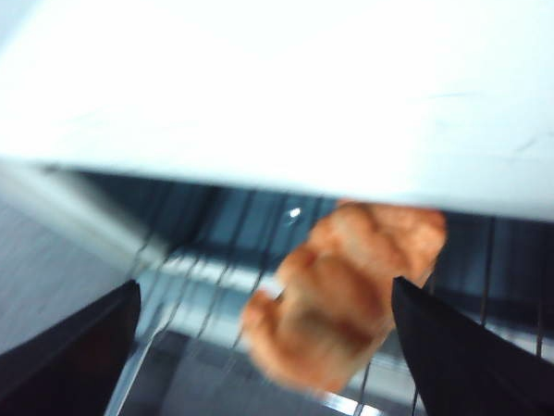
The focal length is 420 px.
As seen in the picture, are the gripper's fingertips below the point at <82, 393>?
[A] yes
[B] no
B
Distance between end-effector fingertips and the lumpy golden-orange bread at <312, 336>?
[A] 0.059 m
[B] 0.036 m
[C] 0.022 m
A
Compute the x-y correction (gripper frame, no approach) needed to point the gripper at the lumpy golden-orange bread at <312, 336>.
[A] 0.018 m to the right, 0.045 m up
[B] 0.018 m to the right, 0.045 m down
B
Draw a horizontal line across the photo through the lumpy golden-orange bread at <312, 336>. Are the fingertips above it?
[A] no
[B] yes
B
